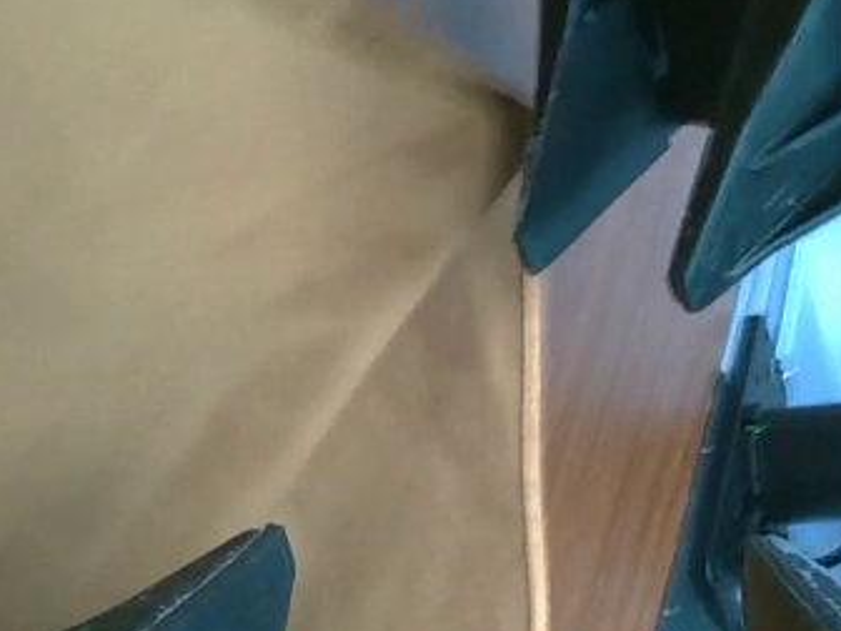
How much lateral travel brings the tool tip in line with the cloth at pixel (136, 266)? Round it. Say it as you would aloud. Seven centimetres left.
Let me know the depth of the cloth at pixel (136, 266). Round it. Say it as you would aloud. Eighteen centimetres.
